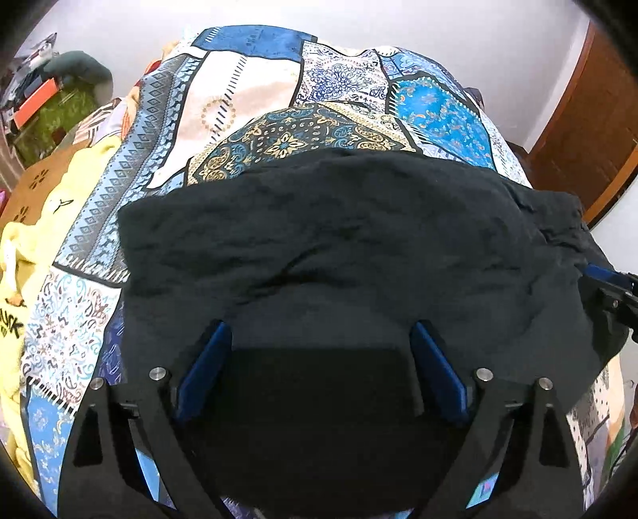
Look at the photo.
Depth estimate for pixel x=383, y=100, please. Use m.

roughly 0.297 m

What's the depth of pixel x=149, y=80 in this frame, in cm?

roughly 22.0 cm

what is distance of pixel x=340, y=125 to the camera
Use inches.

roughly 7.8 in

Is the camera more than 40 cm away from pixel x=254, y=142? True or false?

false

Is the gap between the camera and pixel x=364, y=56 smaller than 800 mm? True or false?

true

